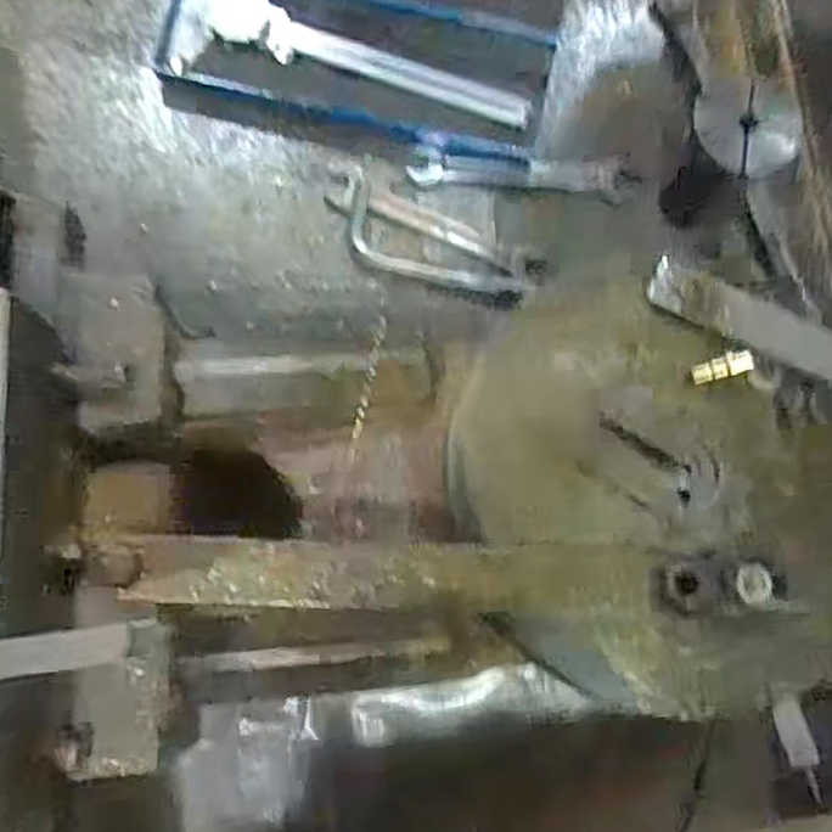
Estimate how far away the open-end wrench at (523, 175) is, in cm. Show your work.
Edge pixels: (405, 173), (639, 176)
Actual span across the line of sight ≈ 14.7 cm
Span in the image = √((639 − 405)² + (176 − 173)²) = 234 px
Focal length ≈ 860 px
Depth = focal length × actual span / span in the image = 860 × 14.7 / 234 = 54.0 cm
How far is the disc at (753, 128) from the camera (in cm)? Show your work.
Edge pixels: (692, 128), (802, 128)
Actual span across the line of sight ≈ 5.9 cm
Span in the image = 802 − 692 = 110 px
Depth = focal length × actual span / span in the image = 860 × 5.9 / 110 = 46.1 cm
